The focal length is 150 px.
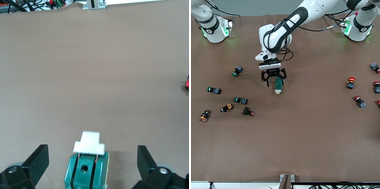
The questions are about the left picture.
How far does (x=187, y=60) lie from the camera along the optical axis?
0.317 meters

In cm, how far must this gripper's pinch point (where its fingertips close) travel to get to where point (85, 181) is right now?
3.2

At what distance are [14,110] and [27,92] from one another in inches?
1.83

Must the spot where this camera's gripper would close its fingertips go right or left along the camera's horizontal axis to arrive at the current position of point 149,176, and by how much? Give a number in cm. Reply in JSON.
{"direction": "right", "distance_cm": 3.8}

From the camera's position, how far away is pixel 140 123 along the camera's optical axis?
0.812 feet

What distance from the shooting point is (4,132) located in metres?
0.279

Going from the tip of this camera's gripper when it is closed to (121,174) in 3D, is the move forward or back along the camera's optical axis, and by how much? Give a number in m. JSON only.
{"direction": "forward", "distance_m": 0.042}

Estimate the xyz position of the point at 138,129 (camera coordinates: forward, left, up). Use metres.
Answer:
(0.242, -0.070, -0.056)

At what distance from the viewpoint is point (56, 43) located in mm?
433

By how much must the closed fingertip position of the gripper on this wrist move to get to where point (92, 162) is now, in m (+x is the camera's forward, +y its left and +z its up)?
(0.012, 0.001, -0.015)

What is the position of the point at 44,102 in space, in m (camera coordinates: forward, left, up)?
(0.308, 0.098, -0.016)

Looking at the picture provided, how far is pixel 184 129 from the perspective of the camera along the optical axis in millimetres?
229

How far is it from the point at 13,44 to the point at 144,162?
483 millimetres

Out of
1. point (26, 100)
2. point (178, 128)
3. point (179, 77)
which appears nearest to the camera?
point (178, 128)

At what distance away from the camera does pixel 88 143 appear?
0.626ft

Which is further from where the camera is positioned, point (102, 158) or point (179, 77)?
point (179, 77)

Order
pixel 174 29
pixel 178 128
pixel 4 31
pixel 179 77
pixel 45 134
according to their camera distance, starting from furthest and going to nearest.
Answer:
1. pixel 4 31
2. pixel 174 29
3. pixel 179 77
4. pixel 45 134
5. pixel 178 128

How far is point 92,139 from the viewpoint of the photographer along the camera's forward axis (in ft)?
0.634

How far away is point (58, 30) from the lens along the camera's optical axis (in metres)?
0.475

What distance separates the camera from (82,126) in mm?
261

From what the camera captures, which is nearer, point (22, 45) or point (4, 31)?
point (22, 45)

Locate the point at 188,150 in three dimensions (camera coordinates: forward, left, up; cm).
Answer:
(21.0, -13.5, -8.1)

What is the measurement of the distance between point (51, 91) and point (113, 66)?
0.476 ft

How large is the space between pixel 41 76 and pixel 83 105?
137mm

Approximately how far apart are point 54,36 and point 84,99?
0.858 ft

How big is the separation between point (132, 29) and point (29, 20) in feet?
1.211
